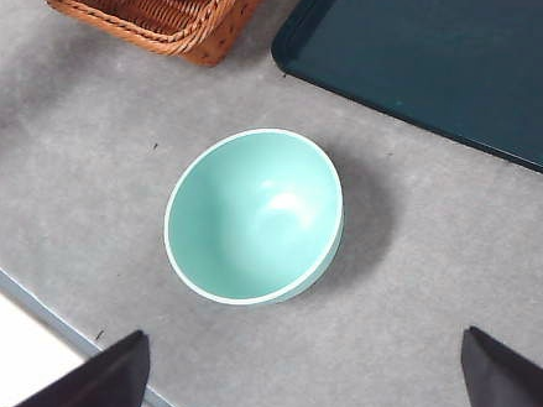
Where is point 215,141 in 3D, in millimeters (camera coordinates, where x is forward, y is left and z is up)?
(455, 45, 50)

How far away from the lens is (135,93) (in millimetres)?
506

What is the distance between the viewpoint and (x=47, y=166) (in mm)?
504

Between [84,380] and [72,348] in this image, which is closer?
[84,380]

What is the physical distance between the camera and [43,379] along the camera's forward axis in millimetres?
416

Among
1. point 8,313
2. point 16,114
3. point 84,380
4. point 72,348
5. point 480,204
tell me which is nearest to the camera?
point 84,380

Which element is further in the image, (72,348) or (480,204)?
(72,348)

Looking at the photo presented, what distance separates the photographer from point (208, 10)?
0.424m

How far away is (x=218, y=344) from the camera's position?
381 millimetres

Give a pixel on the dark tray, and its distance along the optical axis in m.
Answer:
(481, 36), 0.405 m

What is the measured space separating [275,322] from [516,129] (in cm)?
20.7

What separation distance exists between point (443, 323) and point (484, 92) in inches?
6.55

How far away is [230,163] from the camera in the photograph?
37.5 cm

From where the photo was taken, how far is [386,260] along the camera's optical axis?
14.36 inches

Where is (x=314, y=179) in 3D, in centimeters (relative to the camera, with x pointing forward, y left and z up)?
(36.9, -2.9, 1.6)

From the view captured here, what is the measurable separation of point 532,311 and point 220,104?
0.285 meters

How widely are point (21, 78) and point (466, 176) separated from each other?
435 mm

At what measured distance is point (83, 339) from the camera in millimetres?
421
